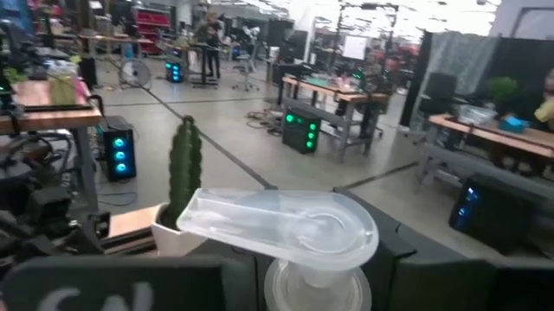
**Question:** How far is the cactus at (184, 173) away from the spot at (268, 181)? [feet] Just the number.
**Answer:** 7.4

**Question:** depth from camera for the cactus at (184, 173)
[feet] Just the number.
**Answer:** 1.9

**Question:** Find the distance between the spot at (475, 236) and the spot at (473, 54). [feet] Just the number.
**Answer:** 10.1

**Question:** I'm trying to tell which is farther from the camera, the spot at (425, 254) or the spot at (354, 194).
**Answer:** spot at (354, 194)

